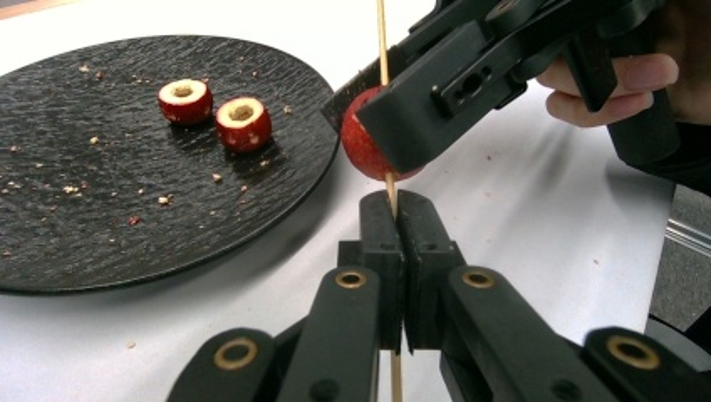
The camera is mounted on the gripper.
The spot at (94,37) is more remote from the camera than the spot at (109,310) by 0.155 meters.
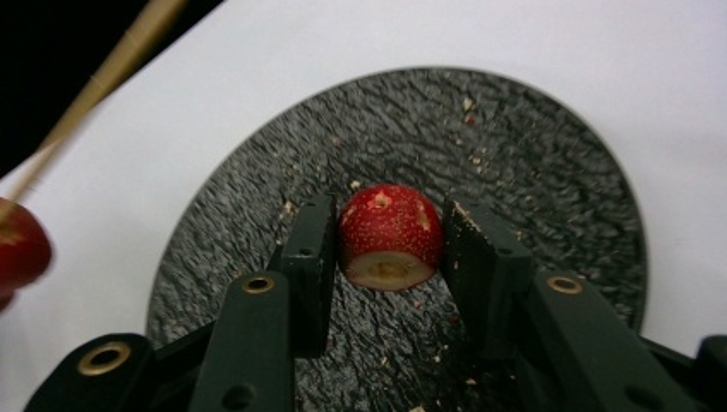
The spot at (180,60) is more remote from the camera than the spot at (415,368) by 0.291 meters.
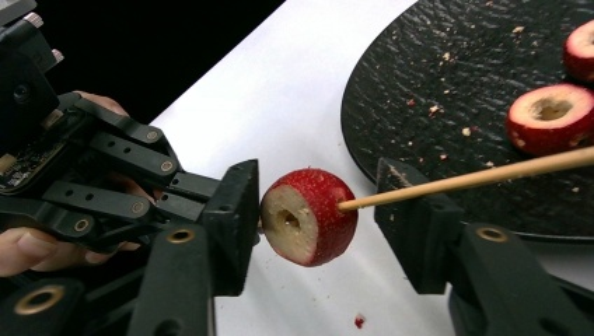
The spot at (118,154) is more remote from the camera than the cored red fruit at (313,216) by 0.054 meters.
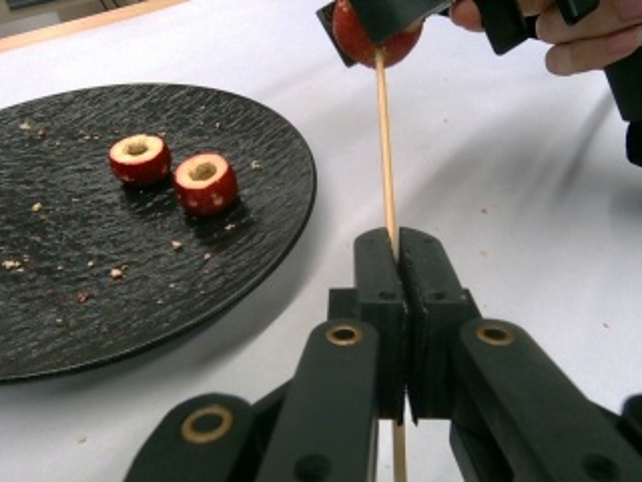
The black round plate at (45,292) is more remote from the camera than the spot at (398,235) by 0.076 meters.
